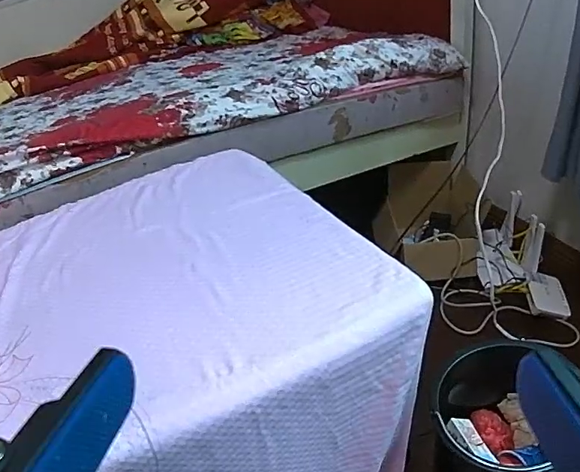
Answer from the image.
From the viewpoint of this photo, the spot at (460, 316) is 104 centimeters away.
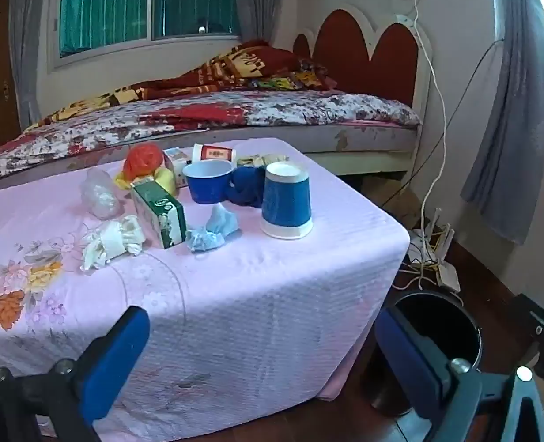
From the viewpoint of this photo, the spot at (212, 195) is 42 centimeters away.
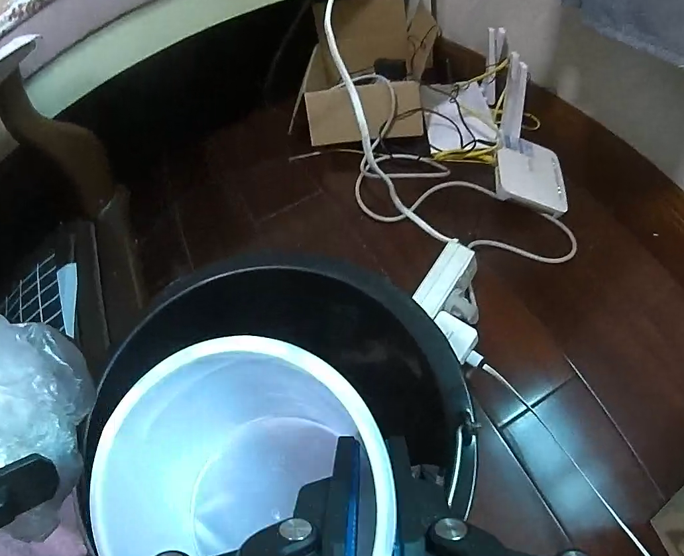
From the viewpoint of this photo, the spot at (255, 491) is 12 centimeters away.
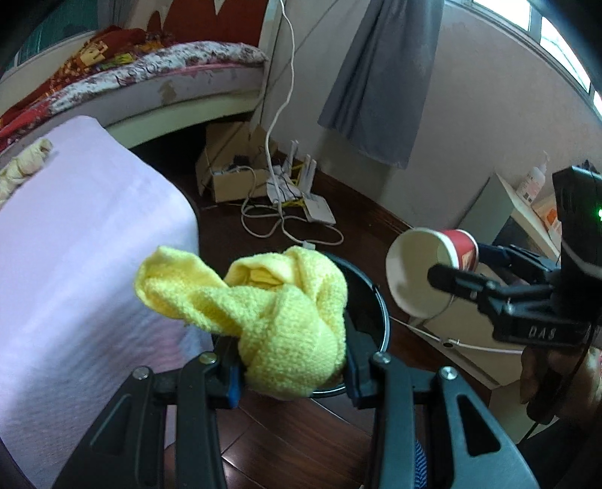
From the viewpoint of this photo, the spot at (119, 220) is 11 centimeters away.
